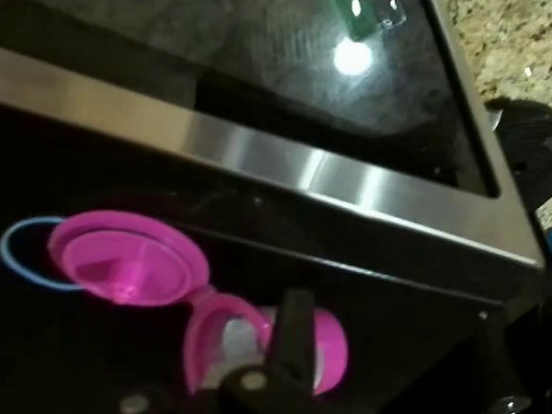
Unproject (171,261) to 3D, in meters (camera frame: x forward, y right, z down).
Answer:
(0.231, -0.034, 0.018)

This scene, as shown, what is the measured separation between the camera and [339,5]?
0.355 metres

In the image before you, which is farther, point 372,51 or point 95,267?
point 372,51

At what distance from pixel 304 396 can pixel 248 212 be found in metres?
0.129

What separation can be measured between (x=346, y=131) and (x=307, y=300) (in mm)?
143

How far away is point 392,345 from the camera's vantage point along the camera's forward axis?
30.1 cm

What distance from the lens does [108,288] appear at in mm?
233

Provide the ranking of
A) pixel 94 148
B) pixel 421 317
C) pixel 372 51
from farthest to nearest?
1. pixel 372 51
2. pixel 421 317
3. pixel 94 148

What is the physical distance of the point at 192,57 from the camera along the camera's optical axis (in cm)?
26.5

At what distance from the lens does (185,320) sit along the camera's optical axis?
0.273 m

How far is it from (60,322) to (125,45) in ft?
0.350

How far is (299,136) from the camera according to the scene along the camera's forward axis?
261mm

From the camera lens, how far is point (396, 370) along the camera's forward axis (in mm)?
317

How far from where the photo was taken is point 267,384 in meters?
0.114

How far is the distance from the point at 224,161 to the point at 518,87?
1.324ft

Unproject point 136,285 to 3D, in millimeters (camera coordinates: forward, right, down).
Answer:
(232, -45, 26)

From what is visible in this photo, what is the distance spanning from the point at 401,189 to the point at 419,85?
3.88 inches

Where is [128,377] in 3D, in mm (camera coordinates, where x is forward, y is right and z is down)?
(302, -63, 75)

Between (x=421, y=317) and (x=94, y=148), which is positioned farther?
(x=421, y=317)

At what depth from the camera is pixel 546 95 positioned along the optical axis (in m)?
0.557

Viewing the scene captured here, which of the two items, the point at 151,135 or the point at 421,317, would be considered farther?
the point at 421,317

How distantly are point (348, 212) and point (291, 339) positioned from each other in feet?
0.368

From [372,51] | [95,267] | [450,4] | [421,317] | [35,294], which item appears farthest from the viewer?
[450,4]
